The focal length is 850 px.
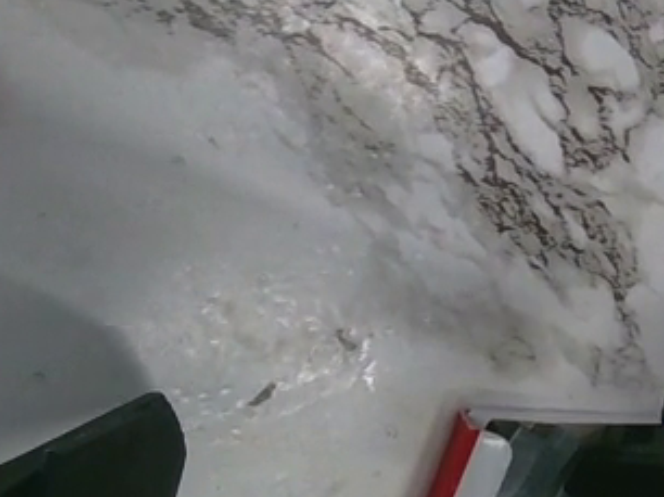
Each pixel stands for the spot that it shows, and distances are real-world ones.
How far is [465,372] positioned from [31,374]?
0.092 meters

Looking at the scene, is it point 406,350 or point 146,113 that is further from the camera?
point 406,350

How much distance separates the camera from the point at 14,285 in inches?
5.67

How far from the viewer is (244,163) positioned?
0.153 meters

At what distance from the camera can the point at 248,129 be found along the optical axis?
0.497ft

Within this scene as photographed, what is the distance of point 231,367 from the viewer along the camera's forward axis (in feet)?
0.546

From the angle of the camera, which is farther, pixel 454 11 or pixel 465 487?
pixel 465 487

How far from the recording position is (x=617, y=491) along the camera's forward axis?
0.686ft

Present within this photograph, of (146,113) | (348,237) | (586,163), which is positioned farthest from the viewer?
(586,163)

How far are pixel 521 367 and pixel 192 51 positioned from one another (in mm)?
107

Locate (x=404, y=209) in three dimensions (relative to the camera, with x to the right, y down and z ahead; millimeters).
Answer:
(15, -8, 171)

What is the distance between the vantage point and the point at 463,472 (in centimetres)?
19.6

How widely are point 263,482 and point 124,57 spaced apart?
3.53 inches

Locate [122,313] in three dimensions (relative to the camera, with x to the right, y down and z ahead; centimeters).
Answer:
(-3.6, 1.1, 15.3)

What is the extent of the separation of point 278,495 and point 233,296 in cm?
4.9

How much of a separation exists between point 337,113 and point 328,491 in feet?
0.275

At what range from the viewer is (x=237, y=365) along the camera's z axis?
167 millimetres

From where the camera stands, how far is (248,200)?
15.6 centimetres

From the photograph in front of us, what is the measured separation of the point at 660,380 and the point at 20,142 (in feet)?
0.569

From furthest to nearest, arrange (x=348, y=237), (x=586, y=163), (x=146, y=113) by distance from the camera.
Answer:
(x=586, y=163) → (x=348, y=237) → (x=146, y=113)

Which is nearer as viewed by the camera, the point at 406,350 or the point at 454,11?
the point at 454,11

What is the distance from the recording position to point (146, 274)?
0.502 ft

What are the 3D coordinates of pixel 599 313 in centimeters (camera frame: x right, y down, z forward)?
(6.7, 1.6, 20.7)
